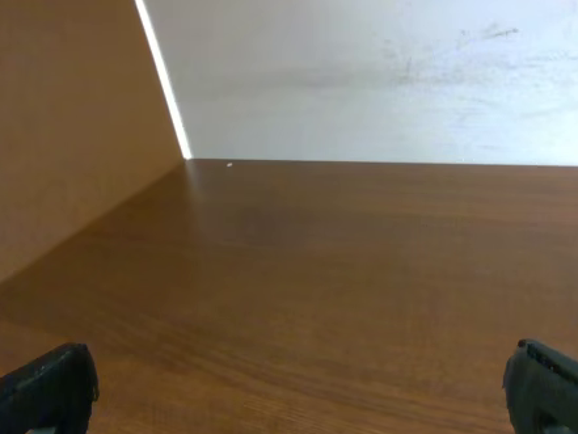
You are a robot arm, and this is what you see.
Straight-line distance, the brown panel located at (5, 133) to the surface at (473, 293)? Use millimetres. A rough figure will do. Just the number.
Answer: 532
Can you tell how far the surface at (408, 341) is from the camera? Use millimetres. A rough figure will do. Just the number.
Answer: 324
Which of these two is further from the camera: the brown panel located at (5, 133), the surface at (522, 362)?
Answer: brown panel located at (5, 133)
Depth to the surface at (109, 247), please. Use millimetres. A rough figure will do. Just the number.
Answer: 542
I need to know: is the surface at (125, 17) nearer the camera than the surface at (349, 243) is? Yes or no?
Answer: No.
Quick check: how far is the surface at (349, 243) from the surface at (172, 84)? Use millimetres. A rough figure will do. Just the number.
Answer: 451
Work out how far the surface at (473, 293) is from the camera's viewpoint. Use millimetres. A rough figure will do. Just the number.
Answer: 359
